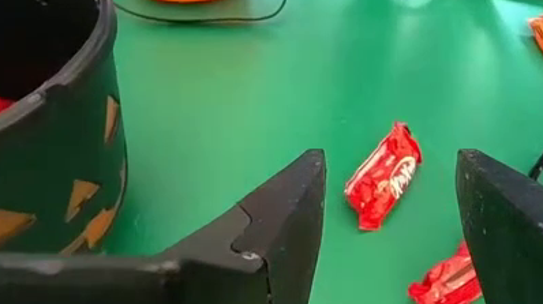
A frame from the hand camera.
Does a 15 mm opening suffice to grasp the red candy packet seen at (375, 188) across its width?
no
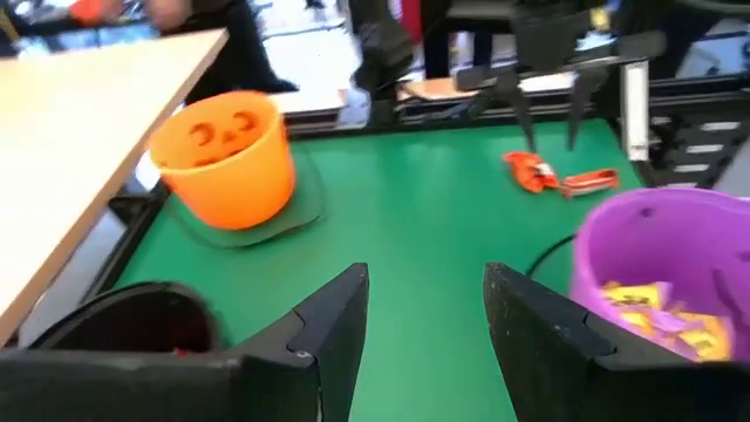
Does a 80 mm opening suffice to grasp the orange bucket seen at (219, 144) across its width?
no
